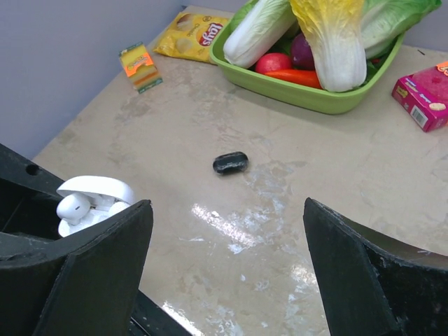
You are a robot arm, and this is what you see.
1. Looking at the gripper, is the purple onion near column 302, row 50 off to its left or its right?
Right.
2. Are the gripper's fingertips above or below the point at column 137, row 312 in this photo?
Above.
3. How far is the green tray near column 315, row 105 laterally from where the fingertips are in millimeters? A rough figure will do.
165mm to the right.
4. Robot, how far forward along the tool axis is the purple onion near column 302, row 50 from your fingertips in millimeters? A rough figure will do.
409mm.
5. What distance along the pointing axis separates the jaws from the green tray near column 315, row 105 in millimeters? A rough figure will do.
353mm.
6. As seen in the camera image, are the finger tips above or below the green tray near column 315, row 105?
Below.
